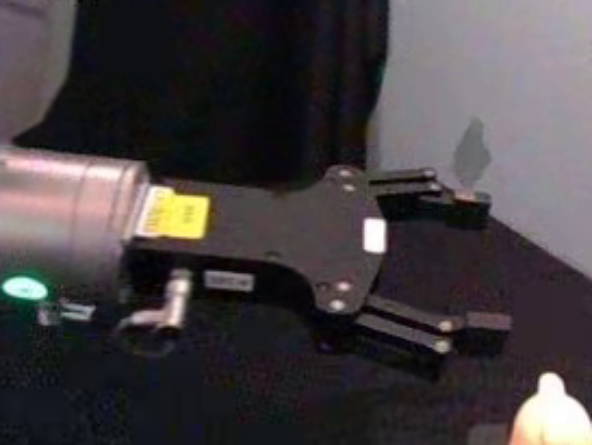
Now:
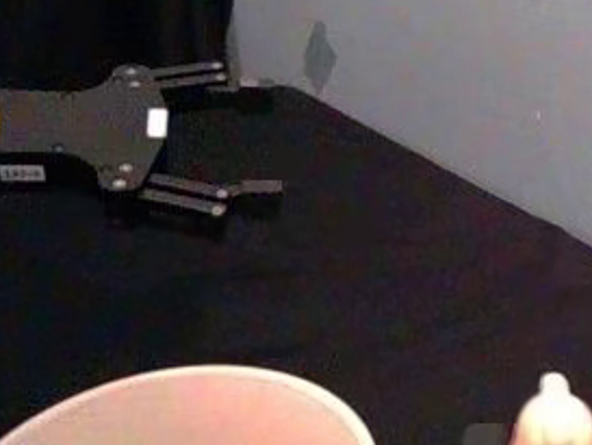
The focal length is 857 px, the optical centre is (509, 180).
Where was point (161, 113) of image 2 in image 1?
[378, 225]
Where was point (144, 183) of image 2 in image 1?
[362, 306]
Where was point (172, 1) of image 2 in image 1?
[322, 84]
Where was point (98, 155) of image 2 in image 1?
[315, 268]
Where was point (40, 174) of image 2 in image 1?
[247, 284]
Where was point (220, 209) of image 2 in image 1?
[444, 345]
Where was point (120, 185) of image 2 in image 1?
[338, 307]
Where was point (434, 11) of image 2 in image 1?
out of view
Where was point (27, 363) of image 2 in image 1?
out of view
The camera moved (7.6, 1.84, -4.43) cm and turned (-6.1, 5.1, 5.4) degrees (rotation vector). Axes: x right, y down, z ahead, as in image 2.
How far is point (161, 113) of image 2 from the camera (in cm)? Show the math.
Match in image 1: (378, 225)
Lens distortion: small
Without the rotation = (378, 225) rotated by (6.1, -5.1, -5.4) degrees = (299, 150)
Shift in x = 299 - 161 = 138 px
Pixels from centre = 299 - 509 = -210 px
Depth = (focal length · move right - pixels from centre · move ahead) / shift = (857 · 7.6 - (-210) · (-4.43)) / 138 = (6513.2 - 930.3) / 138 = 5582.9 / 138 = 40.5 cm
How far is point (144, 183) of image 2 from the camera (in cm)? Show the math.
Match in image 1: (362, 306)
Lens distortion: small
Without the rotation = (362, 306) rotated by (6.1, -5.1, -5.4) degrees = (293, 232)
Shift in x = 293 - 144 = 149 px
Pixels from centre = 293 - 509 = -216 px
Depth = (focal length · move right - pixels from centre · move ahead) / shift = (857 · 7.6 - (-216) · (-4.43)) / 149 = (6513.2 - 956.88) / 149 = 5556.32 / 149 = 37.3 cm
